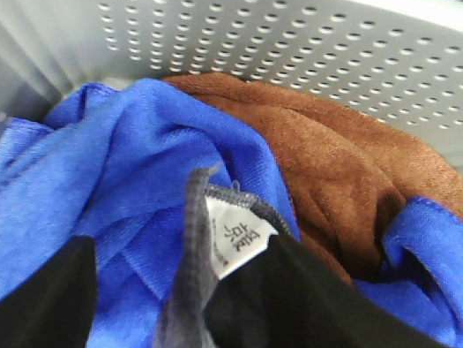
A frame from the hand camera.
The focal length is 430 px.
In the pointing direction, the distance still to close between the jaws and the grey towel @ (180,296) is 7 millimetres.
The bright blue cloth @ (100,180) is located 63 millimetres from the end effector's fingertips.
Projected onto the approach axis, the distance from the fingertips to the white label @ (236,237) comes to 28 millimetres.
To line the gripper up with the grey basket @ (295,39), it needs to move 47 millimetres to the right.
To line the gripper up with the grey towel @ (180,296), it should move 1 millimetre to the right and 16 millimetres down.
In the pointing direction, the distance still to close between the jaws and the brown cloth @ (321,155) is 102 millimetres.
